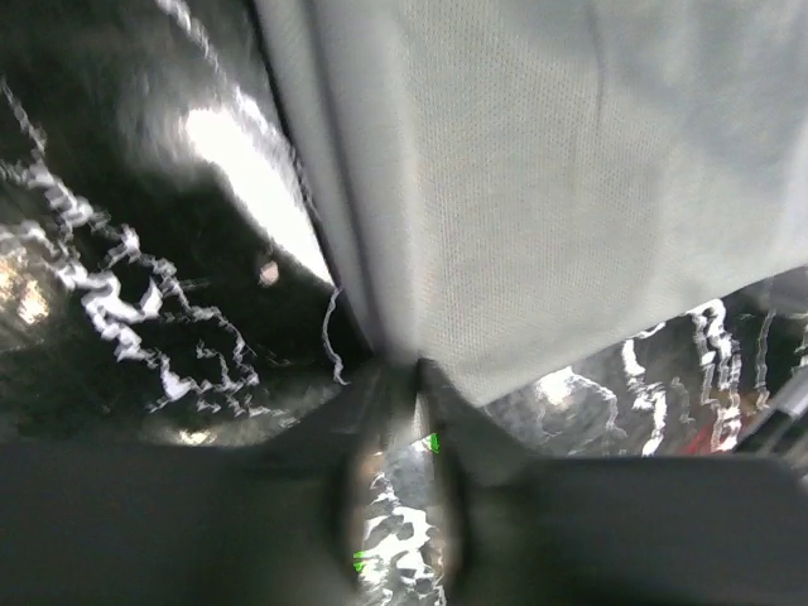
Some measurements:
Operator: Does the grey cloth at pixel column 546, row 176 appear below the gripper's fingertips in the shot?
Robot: No.
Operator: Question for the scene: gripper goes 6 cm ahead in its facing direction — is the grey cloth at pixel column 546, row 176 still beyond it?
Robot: no
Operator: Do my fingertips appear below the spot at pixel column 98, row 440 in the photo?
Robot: No.
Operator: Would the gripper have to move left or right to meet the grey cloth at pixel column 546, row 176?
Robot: Right, judging by the image.
